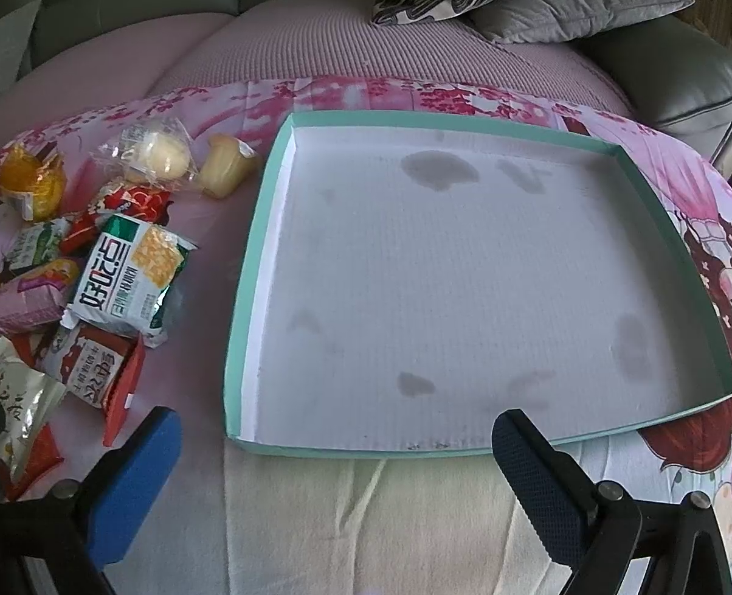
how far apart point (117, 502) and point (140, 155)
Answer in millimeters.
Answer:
about 220 mm
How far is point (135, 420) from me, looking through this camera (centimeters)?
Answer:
about 16.2 cm
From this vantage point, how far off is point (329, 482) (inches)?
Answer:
about 6.0 in
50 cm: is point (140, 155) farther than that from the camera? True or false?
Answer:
false
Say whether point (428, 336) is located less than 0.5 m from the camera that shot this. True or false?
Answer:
true
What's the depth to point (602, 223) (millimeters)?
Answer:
about 246 mm
